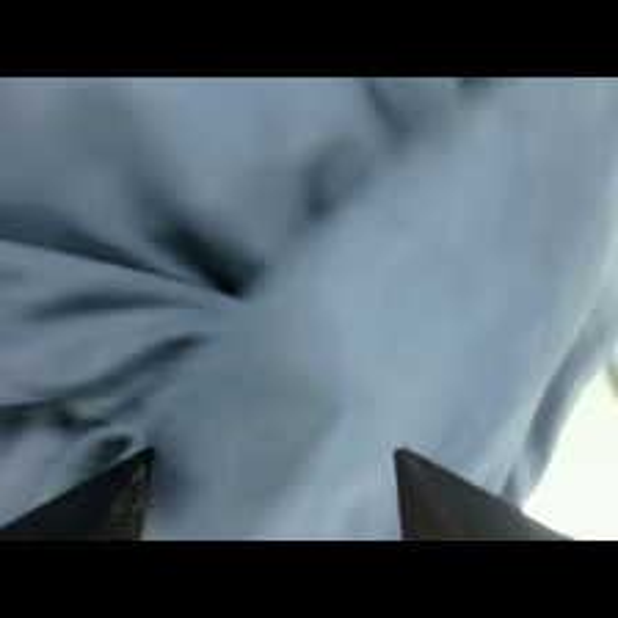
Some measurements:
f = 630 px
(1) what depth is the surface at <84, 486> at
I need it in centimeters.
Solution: 16.1 cm
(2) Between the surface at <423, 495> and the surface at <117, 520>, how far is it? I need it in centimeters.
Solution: 8.0 cm
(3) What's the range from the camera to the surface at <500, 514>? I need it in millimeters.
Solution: 144 mm
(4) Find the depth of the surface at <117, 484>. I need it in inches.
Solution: 6.5 in
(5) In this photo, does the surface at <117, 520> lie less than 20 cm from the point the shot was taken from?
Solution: yes
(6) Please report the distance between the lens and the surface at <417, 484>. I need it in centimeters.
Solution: 17.3 cm
